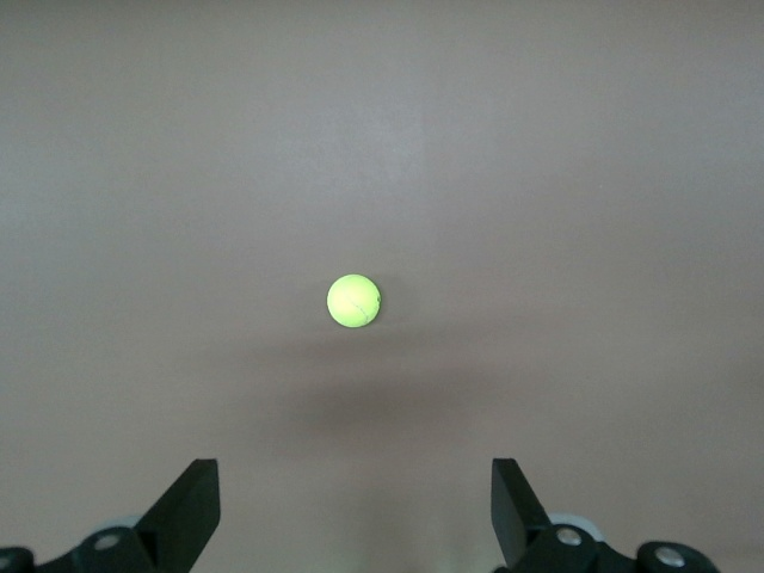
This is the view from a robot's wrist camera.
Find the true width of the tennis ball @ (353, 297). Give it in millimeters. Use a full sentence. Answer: The breadth of the tennis ball @ (353, 297) is about 64 millimeters.
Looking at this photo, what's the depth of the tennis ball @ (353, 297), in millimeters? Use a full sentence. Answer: The range from the camera to the tennis ball @ (353, 297) is 552 millimeters.
